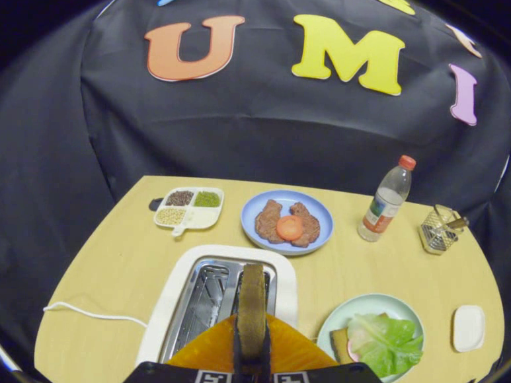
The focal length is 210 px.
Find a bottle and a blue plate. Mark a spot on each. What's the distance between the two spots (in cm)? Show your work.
Bottle: at (392, 192), depth ~ 35.2 cm
Blue plate: at (286, 197), depth ~ 53.0 cm
Difference across the image ~ 19.1 cm
Depth difference = 53.0 - 35.2 = 17.8 cm
Straight-line distance = sqrt(difference across the image**2 + depth difference**2) = sqrt(19.1**2 + 17.8**2) = 26.1 cm
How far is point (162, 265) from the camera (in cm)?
37.7
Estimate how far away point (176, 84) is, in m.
0.471
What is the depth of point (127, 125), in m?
0.552
